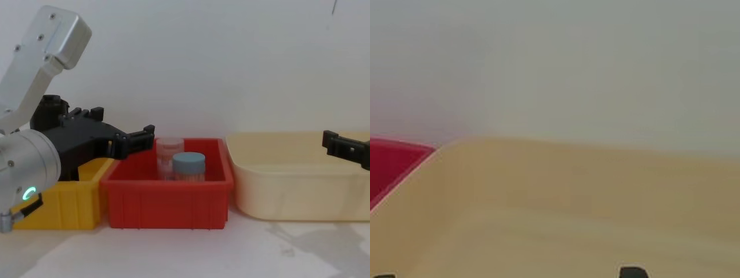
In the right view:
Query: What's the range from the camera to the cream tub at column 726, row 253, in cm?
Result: 43.2 cm
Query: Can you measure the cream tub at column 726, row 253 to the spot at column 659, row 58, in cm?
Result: 16.3 cm
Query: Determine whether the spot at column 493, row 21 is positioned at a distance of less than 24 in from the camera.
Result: yep
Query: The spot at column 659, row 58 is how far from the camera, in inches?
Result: 16.2 in
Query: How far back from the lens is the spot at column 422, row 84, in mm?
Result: 466 mm
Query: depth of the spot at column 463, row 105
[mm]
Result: 466 mm
